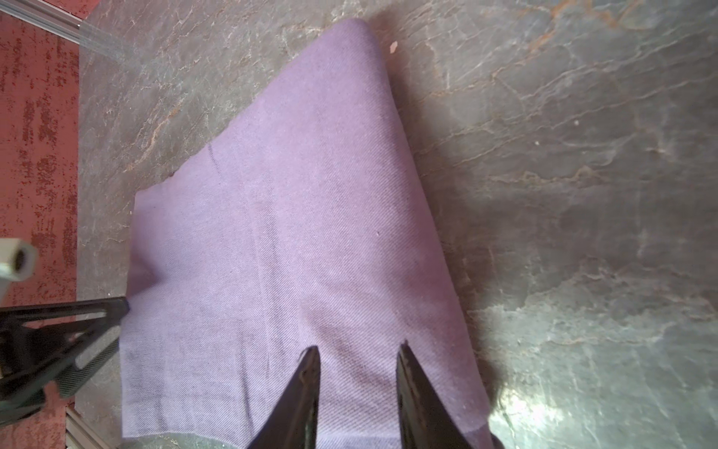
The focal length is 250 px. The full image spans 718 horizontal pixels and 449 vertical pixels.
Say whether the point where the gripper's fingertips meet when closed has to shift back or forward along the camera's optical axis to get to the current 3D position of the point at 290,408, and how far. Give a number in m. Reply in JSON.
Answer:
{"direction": "back", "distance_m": 0.029}

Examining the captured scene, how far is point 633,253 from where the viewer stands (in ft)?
0.39

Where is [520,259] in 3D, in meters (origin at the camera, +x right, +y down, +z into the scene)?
(0.094, 0.021, 0.142)

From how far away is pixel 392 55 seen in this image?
0.18 metres

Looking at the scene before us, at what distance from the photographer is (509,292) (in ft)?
0.47

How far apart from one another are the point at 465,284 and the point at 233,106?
0.27 meters

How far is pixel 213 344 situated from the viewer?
0.21m

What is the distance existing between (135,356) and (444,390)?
30.8 cm

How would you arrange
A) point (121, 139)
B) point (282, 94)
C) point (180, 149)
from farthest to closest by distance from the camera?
point (121, 139)
point (180, 149)
point (282, 94)

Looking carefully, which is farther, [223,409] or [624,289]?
[223,409]

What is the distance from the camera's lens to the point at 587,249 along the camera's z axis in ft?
0.42

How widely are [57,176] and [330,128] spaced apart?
27.65 inches

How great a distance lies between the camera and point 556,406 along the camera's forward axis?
0.435 feet

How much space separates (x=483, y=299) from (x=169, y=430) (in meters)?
0.30

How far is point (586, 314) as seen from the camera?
12.8cm

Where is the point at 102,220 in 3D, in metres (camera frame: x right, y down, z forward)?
(-0.440, 0.001, 0.439)

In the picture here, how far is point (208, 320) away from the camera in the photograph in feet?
0.72

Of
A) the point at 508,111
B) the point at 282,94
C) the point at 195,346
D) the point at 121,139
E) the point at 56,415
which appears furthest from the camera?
the point at 56,415

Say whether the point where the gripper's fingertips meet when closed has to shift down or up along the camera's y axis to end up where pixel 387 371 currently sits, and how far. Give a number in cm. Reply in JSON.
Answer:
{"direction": "down", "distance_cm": 2.3}

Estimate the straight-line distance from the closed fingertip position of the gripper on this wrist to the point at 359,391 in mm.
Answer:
55

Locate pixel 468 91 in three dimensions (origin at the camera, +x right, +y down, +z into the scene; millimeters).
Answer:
(71, -75, 158)

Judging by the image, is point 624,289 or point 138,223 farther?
point 138,223

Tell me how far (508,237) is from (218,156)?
0.794ft

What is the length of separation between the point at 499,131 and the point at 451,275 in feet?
0.28

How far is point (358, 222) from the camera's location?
0.15 m

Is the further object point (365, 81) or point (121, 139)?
point (121, 139)

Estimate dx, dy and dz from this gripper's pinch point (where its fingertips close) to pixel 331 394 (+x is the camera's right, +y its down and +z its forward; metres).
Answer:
(-0.013, 0.041, 0.047)
